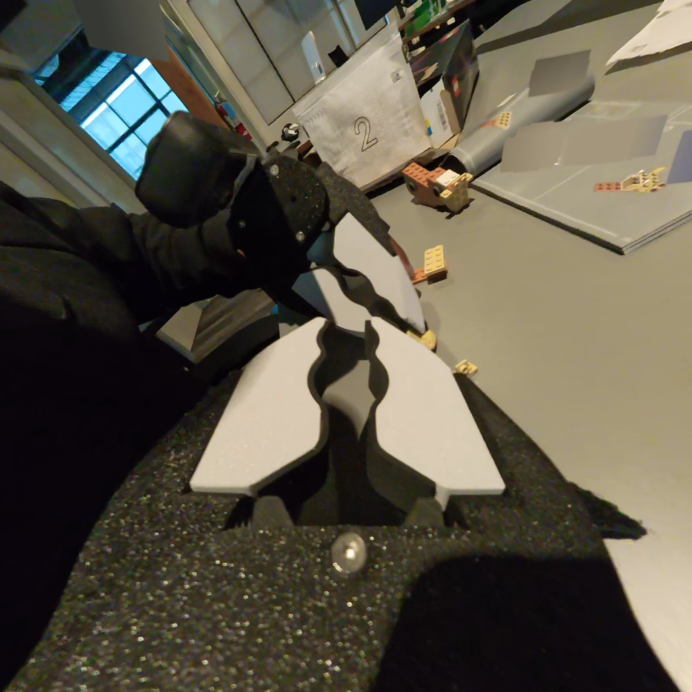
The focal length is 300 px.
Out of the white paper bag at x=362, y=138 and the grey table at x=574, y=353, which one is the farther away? the white paper bag
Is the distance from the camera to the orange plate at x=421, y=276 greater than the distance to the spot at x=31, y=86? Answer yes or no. no
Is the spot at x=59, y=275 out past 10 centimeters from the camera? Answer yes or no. yes
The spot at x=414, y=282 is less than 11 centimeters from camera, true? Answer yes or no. no
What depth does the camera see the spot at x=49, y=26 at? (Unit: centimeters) around 293.7 centimeters
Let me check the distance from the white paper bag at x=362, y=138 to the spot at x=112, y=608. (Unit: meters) around 0.529 meters
